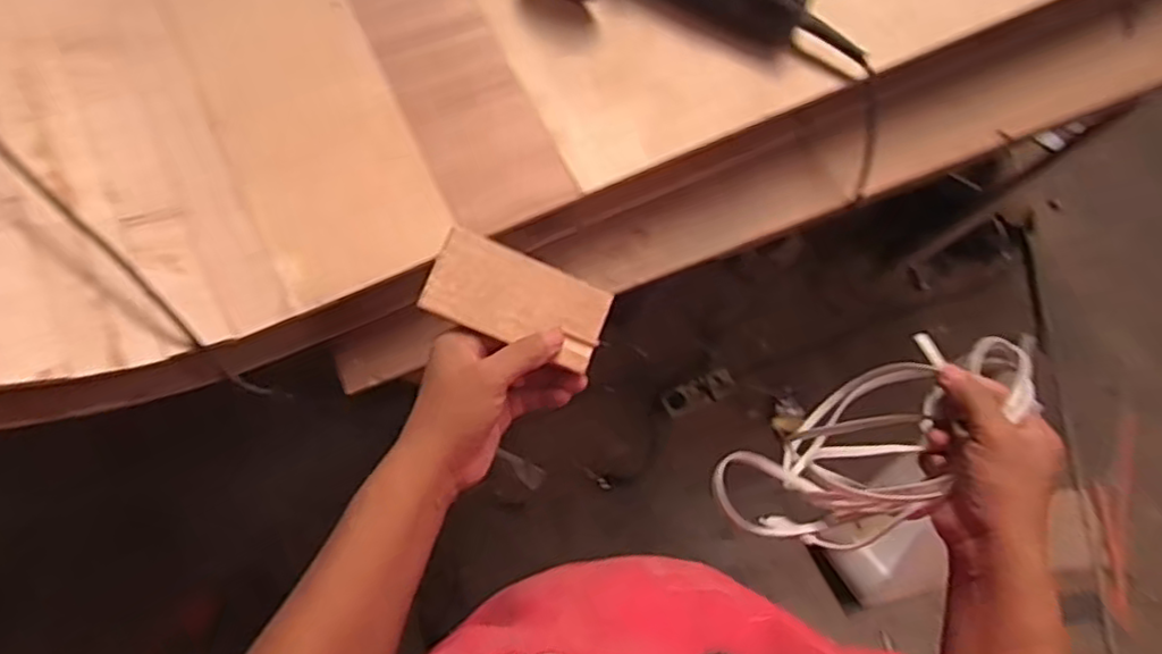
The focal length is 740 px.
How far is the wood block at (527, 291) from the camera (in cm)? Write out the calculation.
Endpoints: (432, 265), (600, 338)
Real span ≈ 13.0 cm
Span in pixels = √((600 - 432)² + (338 - 265)²) = 183 px
Distance = focal length × real span / span in pixels = 740 × 13.0 / 183 = 52.6 cm
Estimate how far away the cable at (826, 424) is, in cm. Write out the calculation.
Endpoints: (737, 526), (1032, 347)
Real span ≈ 28.4 cm
Span in pixels = √((1032 - 737)² + (526 - 347)²) = 345 px
Distance = focal length × real span / span in pixels = 740 × 28.4 / 345 = 60.9 cm
